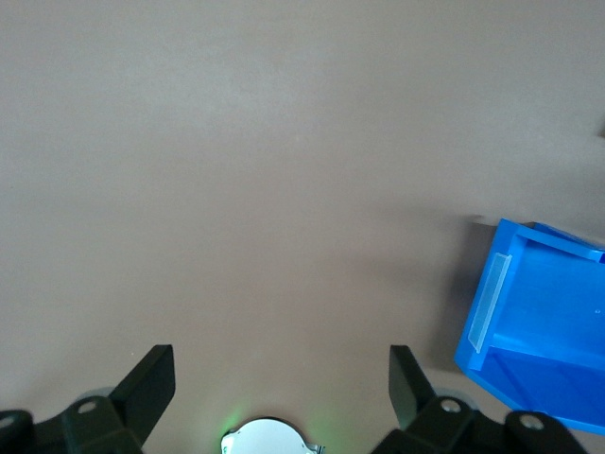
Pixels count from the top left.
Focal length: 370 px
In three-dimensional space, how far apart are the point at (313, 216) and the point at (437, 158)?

Around 21.0 cm, point to point.

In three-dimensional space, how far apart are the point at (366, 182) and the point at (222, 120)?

Around 24.6 cm, point to point.

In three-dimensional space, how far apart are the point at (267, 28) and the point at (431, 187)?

Around 34.3 cm, point to point.

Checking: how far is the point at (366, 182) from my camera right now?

About 57.5 cm.

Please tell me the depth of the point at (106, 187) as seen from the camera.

The camera is 62.2 cm from the point at (106, 187).

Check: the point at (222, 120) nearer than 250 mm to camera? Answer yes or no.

No

